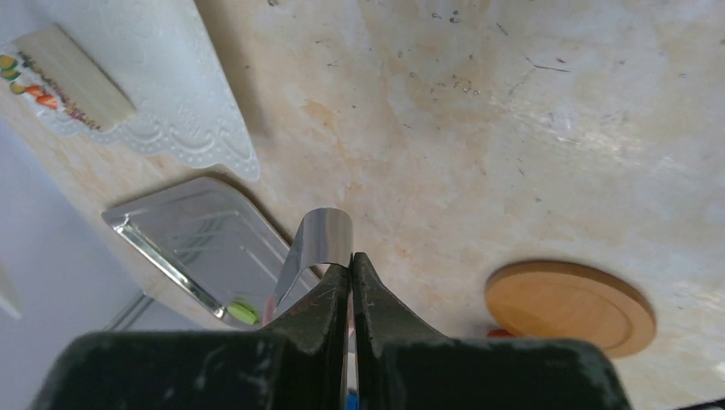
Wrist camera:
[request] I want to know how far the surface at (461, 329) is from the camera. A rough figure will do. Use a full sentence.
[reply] The distance from the camera to the surface at (461, 329) is 30 centimeters.
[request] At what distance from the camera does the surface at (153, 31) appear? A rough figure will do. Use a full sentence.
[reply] The distance between the lens and the surface at (153, 31) is 21 centimeters.
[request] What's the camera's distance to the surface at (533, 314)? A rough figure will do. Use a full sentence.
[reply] The range from the camera to the surface at (533, 314) is 23 centimeters.
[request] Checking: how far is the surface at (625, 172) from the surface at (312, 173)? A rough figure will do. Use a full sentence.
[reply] The actual distance between the surface at (625, 172) and the surface at (312, 173) is close to 17 centimeters.
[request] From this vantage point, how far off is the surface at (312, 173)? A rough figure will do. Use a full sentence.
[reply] The surface at (312, 173) sits 24 centimeters from the camera.
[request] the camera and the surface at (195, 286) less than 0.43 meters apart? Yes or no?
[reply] No.
